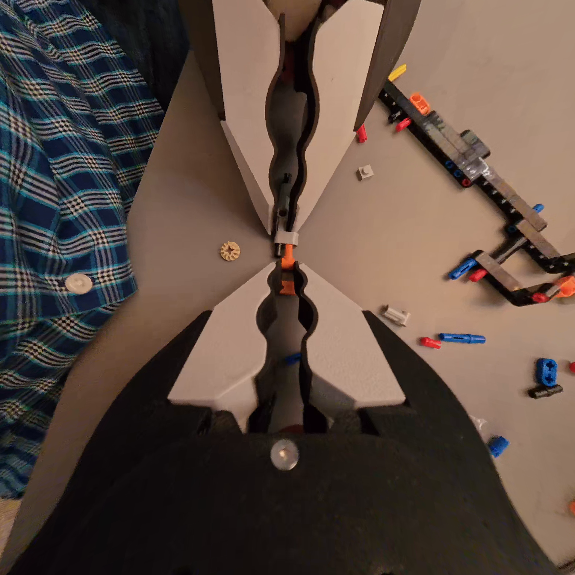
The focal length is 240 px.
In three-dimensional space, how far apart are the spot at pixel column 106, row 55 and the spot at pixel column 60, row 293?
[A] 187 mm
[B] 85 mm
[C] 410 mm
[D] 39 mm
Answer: A
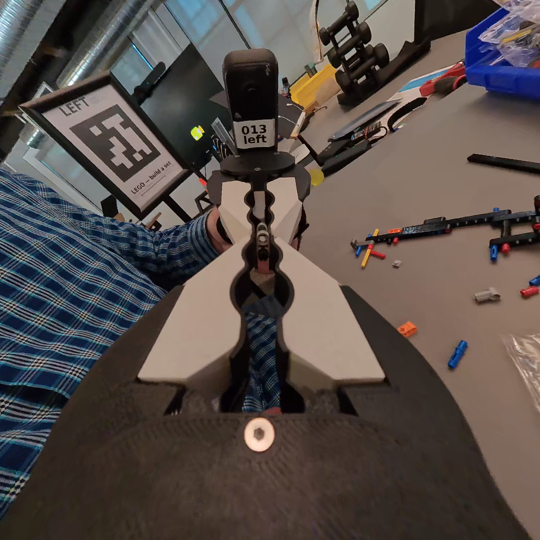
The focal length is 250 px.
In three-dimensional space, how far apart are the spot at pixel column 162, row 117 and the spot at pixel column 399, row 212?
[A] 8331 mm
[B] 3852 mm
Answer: B
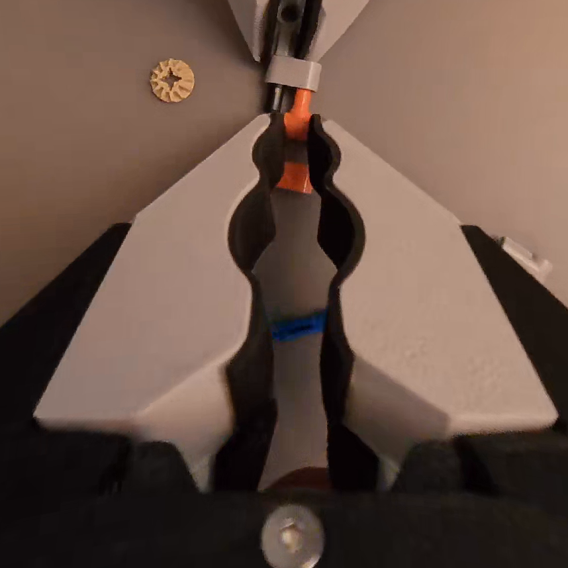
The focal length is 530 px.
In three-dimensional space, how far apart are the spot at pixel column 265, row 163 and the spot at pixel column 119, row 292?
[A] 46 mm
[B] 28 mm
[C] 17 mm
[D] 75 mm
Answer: A
